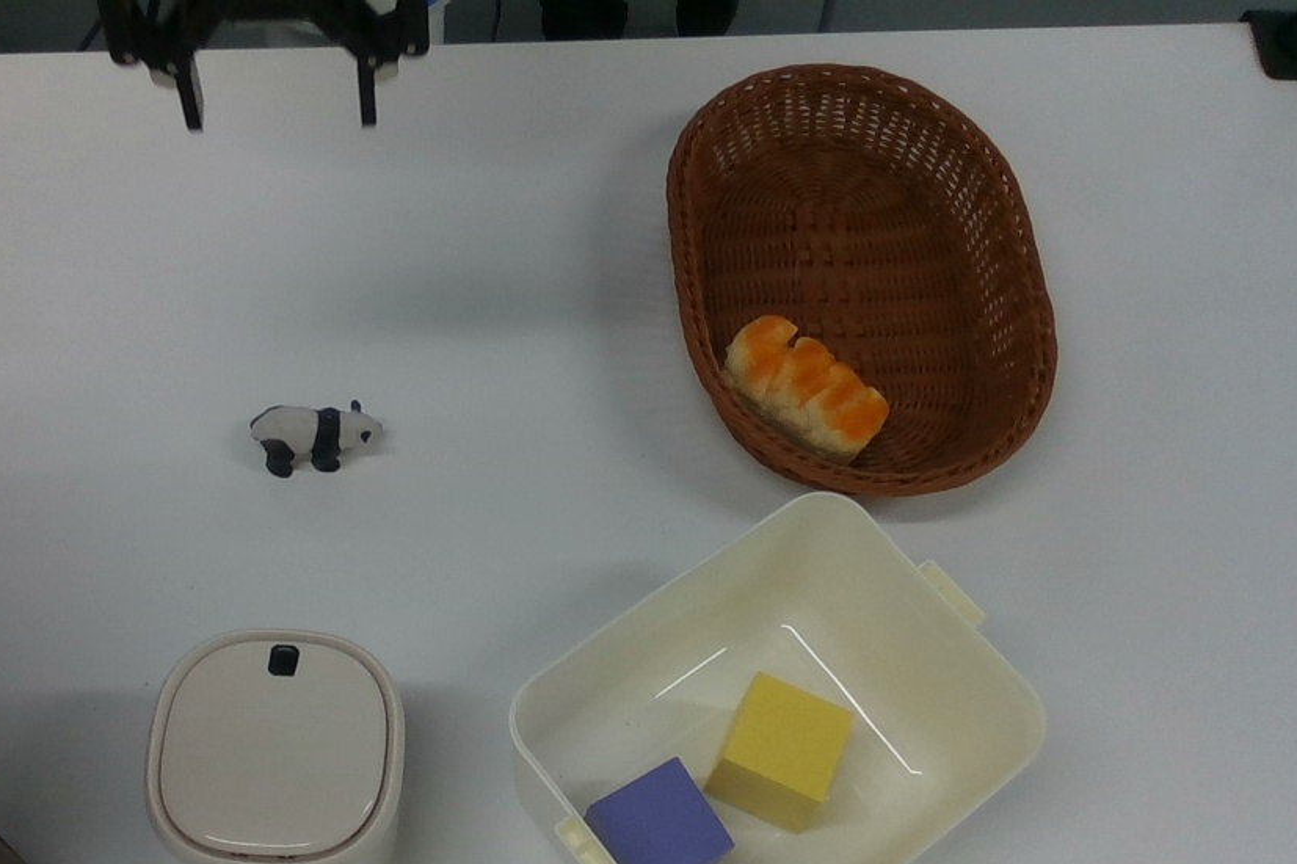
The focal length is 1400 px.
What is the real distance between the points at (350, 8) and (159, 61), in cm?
9.0
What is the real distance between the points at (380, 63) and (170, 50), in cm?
9.4
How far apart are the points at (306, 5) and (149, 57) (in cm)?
8.3
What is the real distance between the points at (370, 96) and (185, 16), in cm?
9.6
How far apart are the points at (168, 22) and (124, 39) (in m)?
0.027
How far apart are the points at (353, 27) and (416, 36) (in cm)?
2.8
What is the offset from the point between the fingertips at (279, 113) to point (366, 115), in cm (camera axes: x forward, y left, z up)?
-1.1, -4.3, -0.4
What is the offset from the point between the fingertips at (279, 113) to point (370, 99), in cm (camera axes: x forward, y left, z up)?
-1.4, -4.5, 0.2
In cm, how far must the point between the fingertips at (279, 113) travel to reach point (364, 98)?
4.8
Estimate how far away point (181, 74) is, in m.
0.641
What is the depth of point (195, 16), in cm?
60.5
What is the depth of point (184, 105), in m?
0.658
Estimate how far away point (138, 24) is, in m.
0.631
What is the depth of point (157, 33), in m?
0.632
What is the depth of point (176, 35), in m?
0.615
